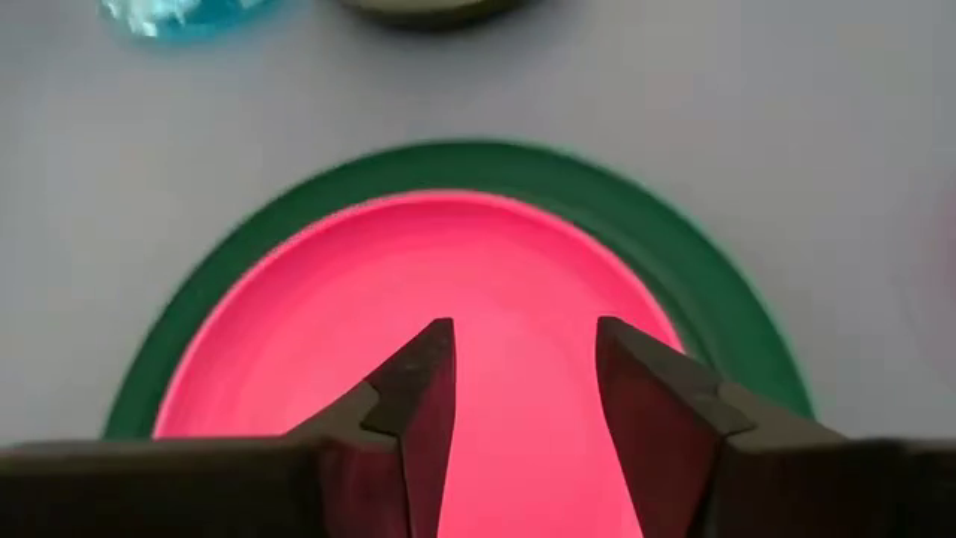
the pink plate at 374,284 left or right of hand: Left
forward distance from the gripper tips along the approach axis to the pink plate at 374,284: 3.9 inches
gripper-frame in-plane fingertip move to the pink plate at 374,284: Left by 2.2 inches, then down by 1.0 inches
